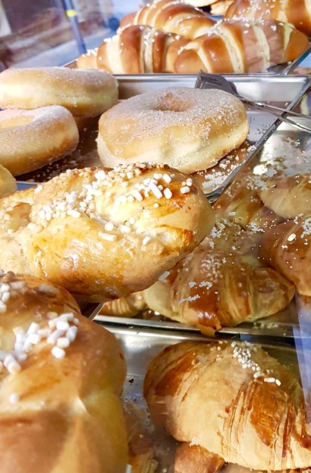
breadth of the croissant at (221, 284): 7.9 cm
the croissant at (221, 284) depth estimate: 50.9 cm
